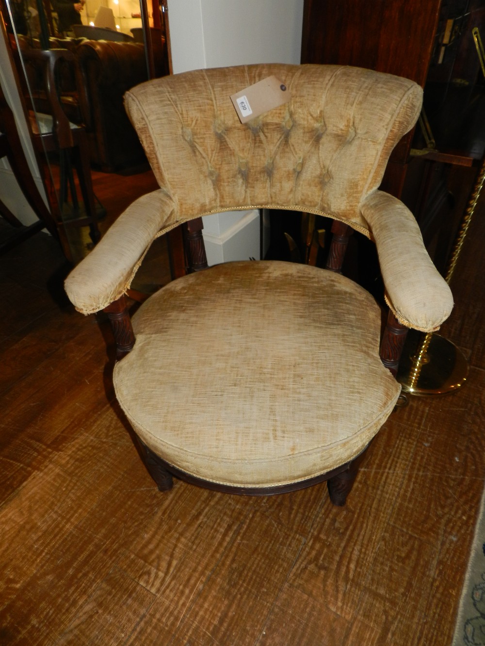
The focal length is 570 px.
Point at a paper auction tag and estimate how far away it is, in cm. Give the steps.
Position in the image: (260, 98)
Edge pixels: (236, 109), (286, 86)
Span in the image = sqrt((286 - 236)^2 + (109 - 86)^2) = 55 px
Real span ≈ 11.7 cm
Distance = focal length * real span / span in the image = 570 * 11.7 / 55 = 121.3 cm
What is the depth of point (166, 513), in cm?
133.5
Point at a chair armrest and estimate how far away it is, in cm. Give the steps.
Position in the image: (407, 264)
Edge pixels: (376, 190), (432, 330)
Span in the image = sqrt((432 - 376)^2 + (330 - 190)^2) = 151 px
Real span ≈ 25.7 cm
Distance = focal length * real span / span in the image = 570 * 25.7 / 151 = 97.0 cm
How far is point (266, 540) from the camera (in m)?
1.28
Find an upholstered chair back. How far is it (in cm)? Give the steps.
Position in the image: (275, 141)
Edge pixels: (143, 144), (412, 126)
Span in the image = sqrt((412 - 143)^2 + (144 - 126)^2) = 270 px
Real span ≈ 57.8 cm
Distance = focal length * real span / span in the image = 570 * 57.8 / 270 = 122.0 cm
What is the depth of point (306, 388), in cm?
103.5
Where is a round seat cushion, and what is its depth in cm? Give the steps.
Position in the image: (257, 374)
Edge pixels: (114, 380), (385, 368)
Span in the image = sqrt((385 - 114)^2 + (380 - 368)^2) = 271 px
Real span ≈ 50.5 cm
Distance = focal length * real span / span in the image = 570 * 50.5 / 271 = 106.2 cm
